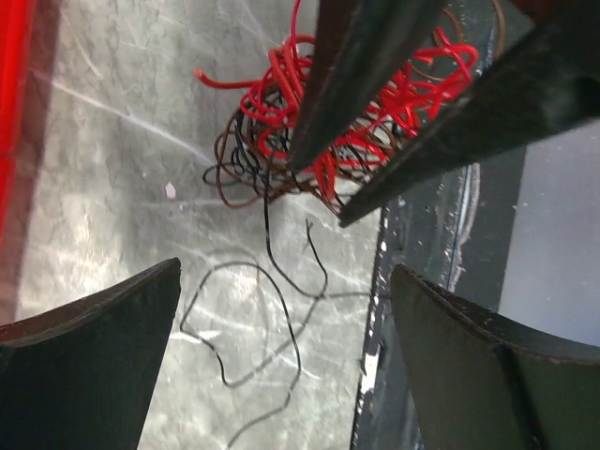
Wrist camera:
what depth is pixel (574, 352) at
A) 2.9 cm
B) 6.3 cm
B)
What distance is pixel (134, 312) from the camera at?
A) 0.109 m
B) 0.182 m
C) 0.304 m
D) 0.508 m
A)
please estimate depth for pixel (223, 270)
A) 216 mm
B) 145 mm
A)
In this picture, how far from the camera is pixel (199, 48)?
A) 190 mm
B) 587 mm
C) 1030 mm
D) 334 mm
A)
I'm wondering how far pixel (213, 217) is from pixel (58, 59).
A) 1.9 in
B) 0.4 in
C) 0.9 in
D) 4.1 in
D)
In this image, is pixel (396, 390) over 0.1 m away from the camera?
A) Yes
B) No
A)
